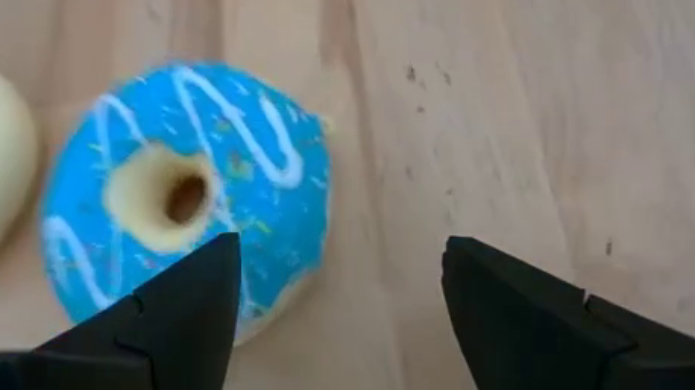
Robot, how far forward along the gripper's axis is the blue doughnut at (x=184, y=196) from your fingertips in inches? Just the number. 1.5
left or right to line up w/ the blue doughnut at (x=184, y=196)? left
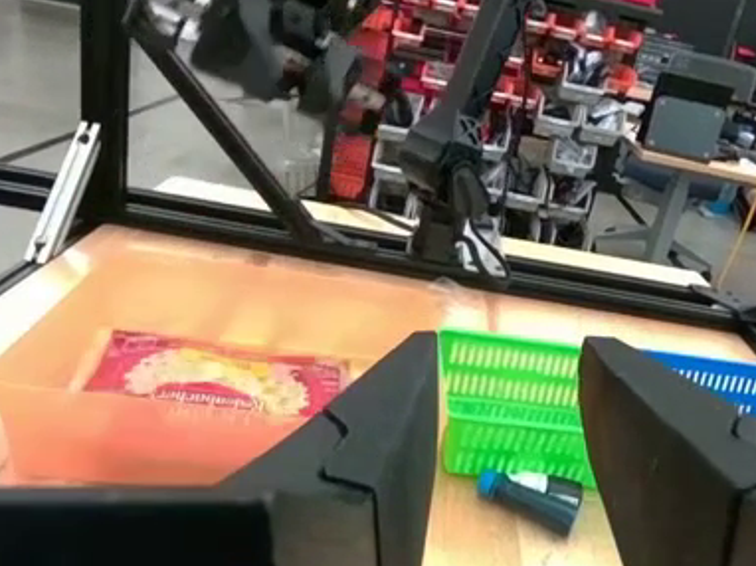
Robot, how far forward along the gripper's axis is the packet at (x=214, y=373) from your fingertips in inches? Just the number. 10.3
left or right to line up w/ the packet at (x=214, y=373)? left
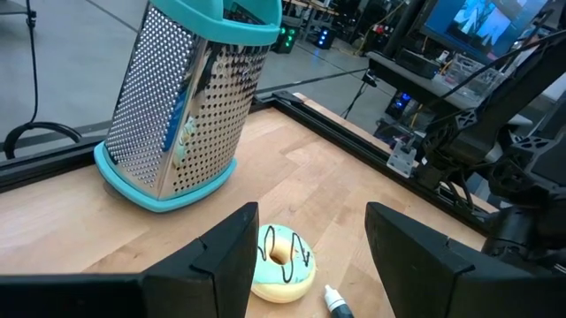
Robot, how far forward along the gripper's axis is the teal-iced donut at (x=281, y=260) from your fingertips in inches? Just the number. 5.6
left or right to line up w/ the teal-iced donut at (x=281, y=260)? left
